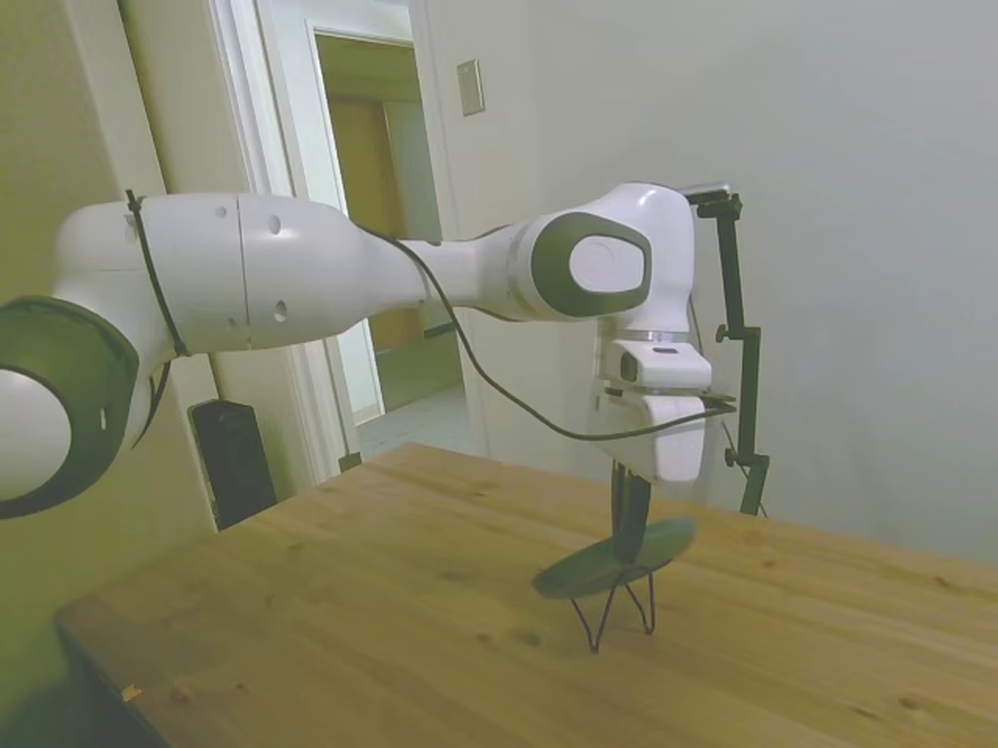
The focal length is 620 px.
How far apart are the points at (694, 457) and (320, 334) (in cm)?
30.3
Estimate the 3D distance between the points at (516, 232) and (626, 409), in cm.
18.9
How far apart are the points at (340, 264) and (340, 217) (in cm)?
3.9
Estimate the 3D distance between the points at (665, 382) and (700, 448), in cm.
5.9
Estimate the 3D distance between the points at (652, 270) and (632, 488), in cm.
20.0
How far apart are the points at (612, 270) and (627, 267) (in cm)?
1.4
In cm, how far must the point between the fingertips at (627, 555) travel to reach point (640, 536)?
2.7
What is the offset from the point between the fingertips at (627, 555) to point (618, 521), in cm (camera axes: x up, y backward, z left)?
3.4, 0.3, 1.0
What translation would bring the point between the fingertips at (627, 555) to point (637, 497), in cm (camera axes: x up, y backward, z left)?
6.1, 2.4, -0.4
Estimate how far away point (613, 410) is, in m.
0.605
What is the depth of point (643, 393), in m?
0.503
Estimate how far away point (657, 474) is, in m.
0.492
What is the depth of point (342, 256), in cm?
42.2
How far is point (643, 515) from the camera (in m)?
0.579
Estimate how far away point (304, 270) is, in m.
0.404
